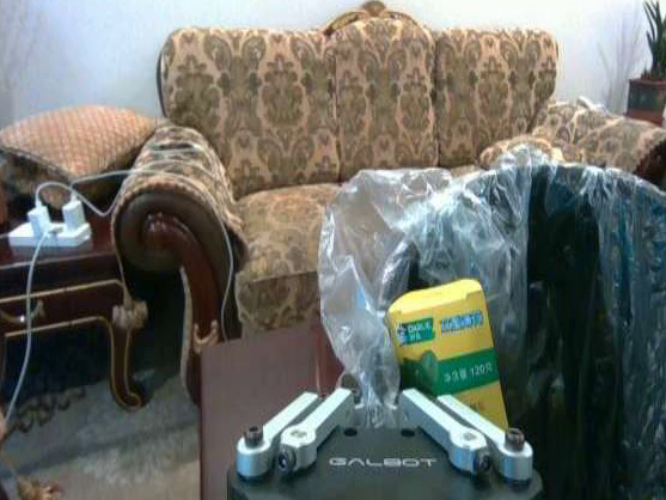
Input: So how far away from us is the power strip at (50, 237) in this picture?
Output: I'd say 121.9 cm.
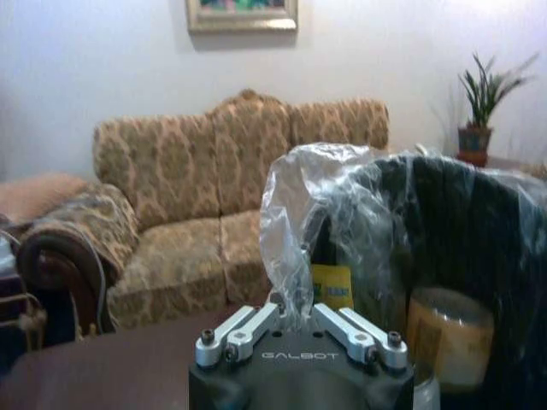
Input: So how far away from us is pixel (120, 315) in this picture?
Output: I'd say 125.5 cm.
